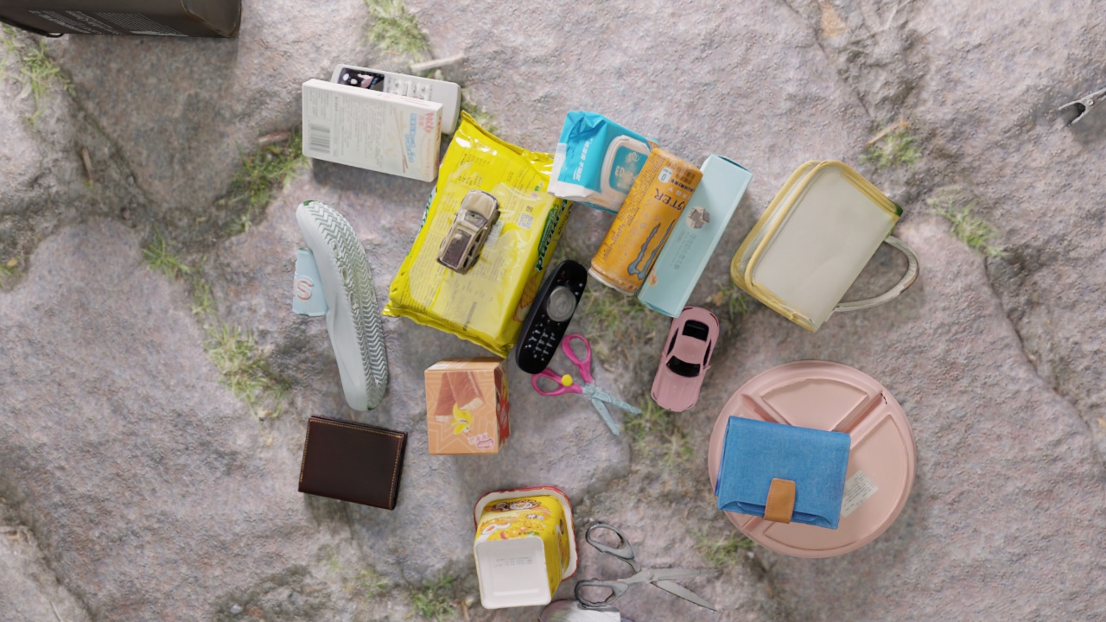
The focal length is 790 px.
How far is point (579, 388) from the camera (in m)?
0.905
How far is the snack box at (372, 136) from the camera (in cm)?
89.2
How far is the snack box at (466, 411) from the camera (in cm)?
88.9
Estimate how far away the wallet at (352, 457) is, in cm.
95.0
